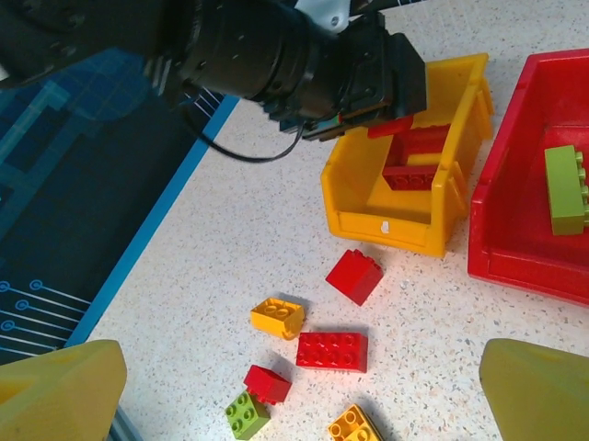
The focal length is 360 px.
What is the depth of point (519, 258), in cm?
25.1
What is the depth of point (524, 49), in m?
0.39
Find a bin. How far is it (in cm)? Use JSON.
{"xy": [377, 221], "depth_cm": 33.4}
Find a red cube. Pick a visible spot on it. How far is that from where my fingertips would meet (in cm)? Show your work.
Where the fingertips would meet: at (301, 357), depth ≈ 9.3 cm
Red cube: at (354, 277), depth ≈ 33.5 cm
Ahead = object depth − fingertip depth = 33.5 − 9.3 = 24.2 cm
Right of the fingertips ≈ 5.3 cm
Down from the fingertips ≈ 1.4 cm
Distance = √(ahead² + right² + down²) = √(24.2² + 5.3² + 1.4²) = 24.8 cm
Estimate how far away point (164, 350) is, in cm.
47.2
